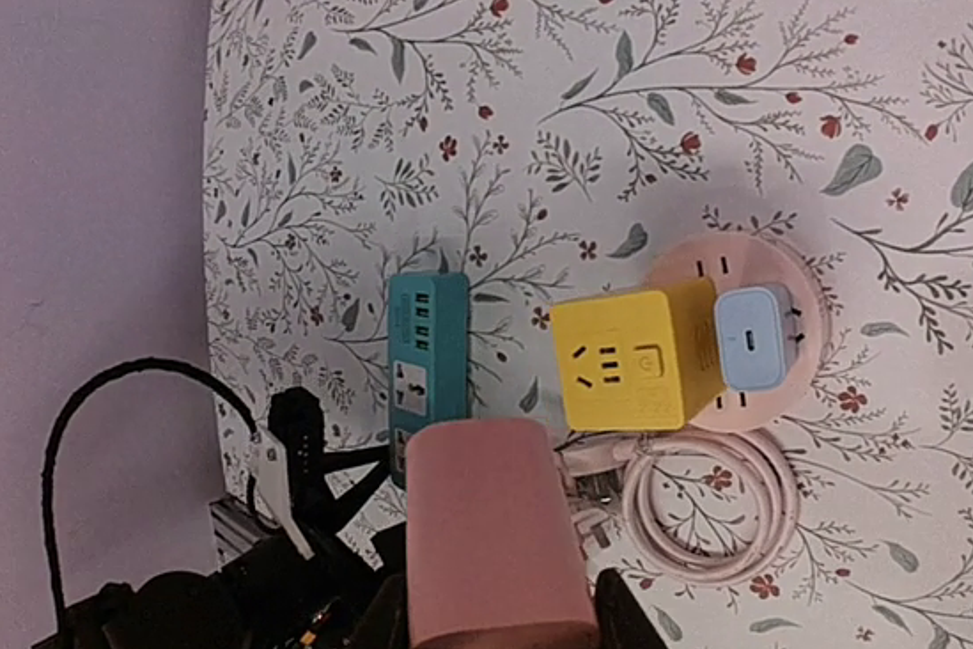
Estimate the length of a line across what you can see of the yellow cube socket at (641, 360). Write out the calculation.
True size ≈ 5.9 cm
Edges: (631, 291), (652, 429)
Size in pixels = √((652 − 631)² + (429 − 291)²) = 140 px
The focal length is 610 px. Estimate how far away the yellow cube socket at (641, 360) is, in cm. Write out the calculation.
Depth = focal length × true size / size in pixels = 610 × 5.9 / 140 = 25.7 cm
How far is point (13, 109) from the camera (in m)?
0.49
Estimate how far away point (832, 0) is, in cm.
25.3
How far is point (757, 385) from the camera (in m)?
0.23
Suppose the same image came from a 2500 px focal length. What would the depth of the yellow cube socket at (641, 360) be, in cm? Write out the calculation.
Depth = focal length × true size / size in pixels = 2500 × 5.9 / 140 = 105.4 cm
